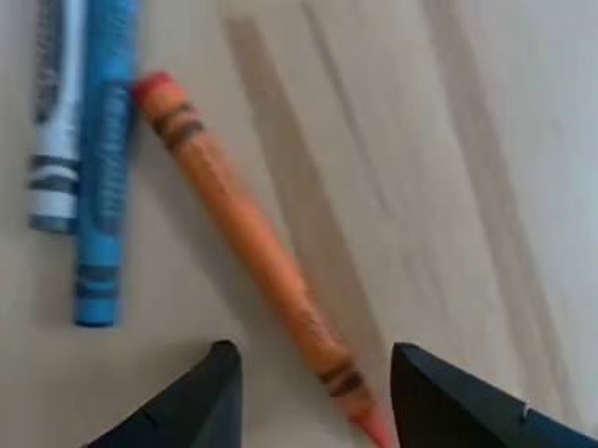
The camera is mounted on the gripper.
(1) Tell me the distance from the viewpoint to the orange crayon at <161, 101>. I need it in centimeters. No need to be exact. Number only.
Solution: 10
(2) How long is the orange crayon at <161, 101> in reality (centimeters)? No need to be exact. Number only.
Solution: 9
(3) What depth would a depth sensor at the camera report for the blue crayon at <104, 21> (centimeters)? No need to be exact. Number only.
Solution: 9
